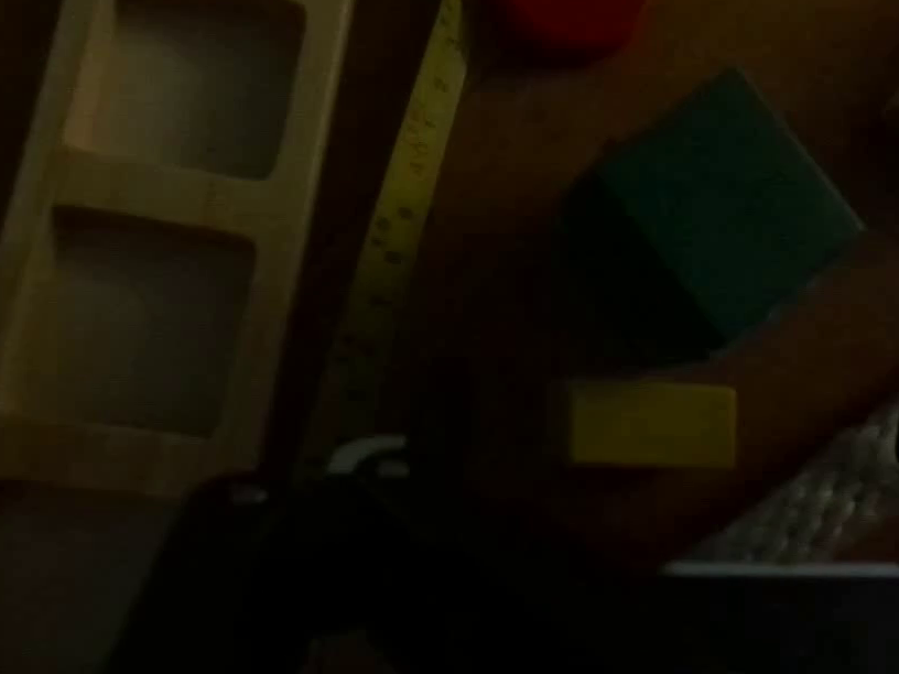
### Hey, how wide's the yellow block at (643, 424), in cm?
Approx. 1.5 cm

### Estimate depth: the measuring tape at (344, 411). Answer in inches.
Approx. 6.5 in

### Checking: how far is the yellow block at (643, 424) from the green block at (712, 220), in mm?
Approx. 46 mm

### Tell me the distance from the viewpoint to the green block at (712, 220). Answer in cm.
Approx. 12.2 cm

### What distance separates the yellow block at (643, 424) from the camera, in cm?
Approx. 15.1 cm

